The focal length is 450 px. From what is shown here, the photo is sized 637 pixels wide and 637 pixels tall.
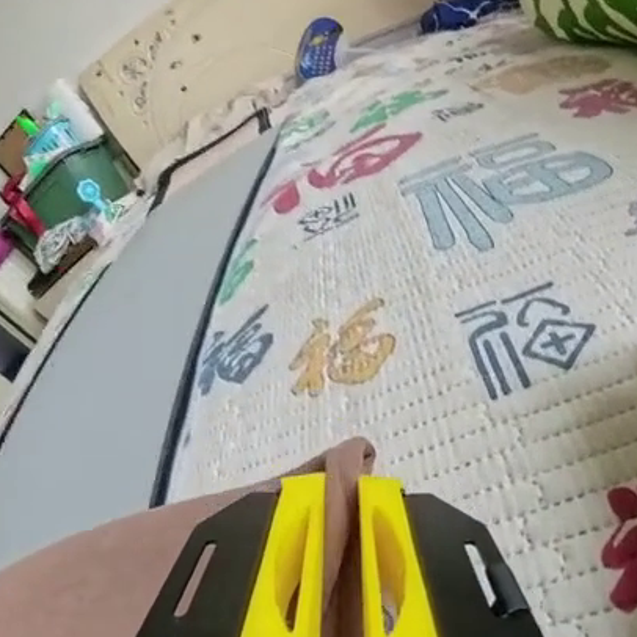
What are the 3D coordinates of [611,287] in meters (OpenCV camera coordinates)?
(0.182, -0.033, 0.255)

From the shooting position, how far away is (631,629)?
0.112 meters

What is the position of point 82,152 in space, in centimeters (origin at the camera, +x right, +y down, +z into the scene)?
(-120.3, -95.1, 221.5)

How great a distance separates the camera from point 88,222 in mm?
2056

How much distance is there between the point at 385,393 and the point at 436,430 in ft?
0.178

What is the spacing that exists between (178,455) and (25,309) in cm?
259.6

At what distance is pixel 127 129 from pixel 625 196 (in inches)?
99.23

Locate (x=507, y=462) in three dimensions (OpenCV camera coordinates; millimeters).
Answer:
(97, 68, 206)

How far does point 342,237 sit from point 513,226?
19.1 centimetres

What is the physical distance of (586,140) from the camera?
418 millimetres

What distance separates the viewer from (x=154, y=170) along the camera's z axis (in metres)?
1.995

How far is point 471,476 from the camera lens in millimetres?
211

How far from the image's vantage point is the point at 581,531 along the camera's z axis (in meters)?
0.157

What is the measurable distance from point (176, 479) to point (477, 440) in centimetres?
24.7

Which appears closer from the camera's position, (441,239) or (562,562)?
(562,562)

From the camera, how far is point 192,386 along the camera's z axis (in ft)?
1.438

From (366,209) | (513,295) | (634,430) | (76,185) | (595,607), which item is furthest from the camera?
(76,185)

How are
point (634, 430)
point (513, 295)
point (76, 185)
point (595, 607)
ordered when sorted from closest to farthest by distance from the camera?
point (595, 607) → point (634, 430) → point (513, 295) → point (76, 185)

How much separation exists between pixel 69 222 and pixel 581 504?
247.6 cm

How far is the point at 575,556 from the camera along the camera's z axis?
149mm

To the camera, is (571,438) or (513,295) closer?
(571,438)

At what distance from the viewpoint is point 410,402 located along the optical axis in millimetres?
274

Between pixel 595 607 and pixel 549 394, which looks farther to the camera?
pixel 549 394
